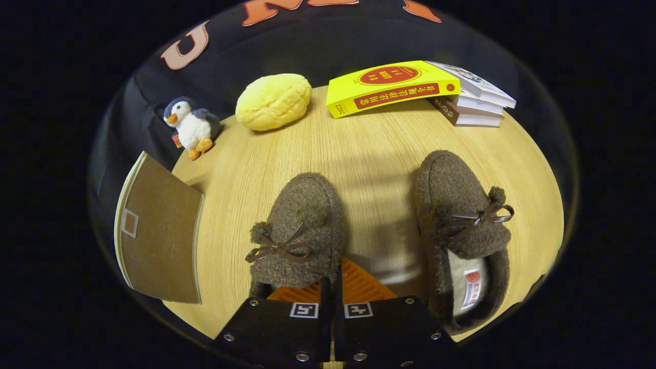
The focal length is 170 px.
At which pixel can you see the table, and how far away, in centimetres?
(369,154), 23.2 centimetres
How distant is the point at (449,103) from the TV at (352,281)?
I can't see the TV here.
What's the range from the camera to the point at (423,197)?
Approx. 13.7 centimetres.
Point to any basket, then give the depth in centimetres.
I can't tell, because I don't see any basket.
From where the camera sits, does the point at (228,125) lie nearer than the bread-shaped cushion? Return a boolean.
False
